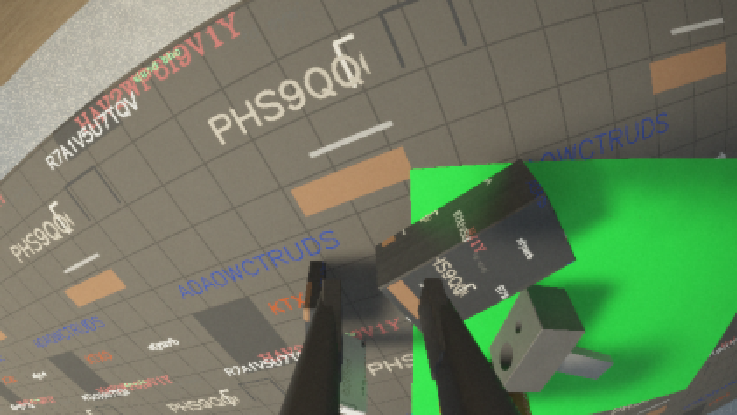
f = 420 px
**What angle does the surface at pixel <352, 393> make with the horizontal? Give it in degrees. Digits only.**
90

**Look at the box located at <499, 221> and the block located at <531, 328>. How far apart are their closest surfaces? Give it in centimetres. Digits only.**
3.3

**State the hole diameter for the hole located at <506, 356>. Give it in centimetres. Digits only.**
1.8

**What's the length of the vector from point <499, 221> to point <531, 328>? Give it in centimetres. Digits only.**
8.6

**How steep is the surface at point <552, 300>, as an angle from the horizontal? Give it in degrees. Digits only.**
90

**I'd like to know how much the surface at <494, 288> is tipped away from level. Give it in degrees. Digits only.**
0

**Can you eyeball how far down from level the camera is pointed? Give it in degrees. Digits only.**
58

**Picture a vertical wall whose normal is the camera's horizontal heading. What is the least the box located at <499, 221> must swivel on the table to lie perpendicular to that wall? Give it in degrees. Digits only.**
56

